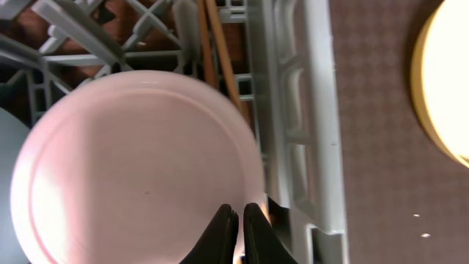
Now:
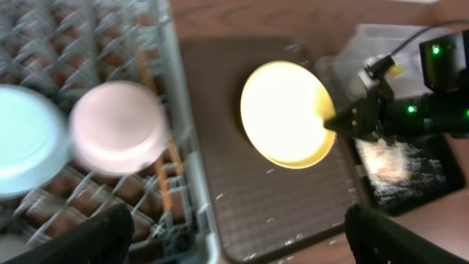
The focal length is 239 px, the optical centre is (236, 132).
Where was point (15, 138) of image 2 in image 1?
out of view
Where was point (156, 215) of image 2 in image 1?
out of view
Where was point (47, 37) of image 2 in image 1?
out of view
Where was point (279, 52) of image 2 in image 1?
out of view
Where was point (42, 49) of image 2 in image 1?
out of view
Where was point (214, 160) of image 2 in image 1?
hidden
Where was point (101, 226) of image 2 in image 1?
on the gripper
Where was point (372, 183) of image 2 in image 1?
out of view
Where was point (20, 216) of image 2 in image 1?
out of view
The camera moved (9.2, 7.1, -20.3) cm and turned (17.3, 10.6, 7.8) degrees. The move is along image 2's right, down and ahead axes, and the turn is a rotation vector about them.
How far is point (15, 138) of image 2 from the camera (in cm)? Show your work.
Match in image 1: out of view, so can't triangulate
Depth ≈ 23.6 cm
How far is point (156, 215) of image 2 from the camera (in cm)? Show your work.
Match in image 1: out of view, so can't triangulate
Depth ≈ 33.4 cm
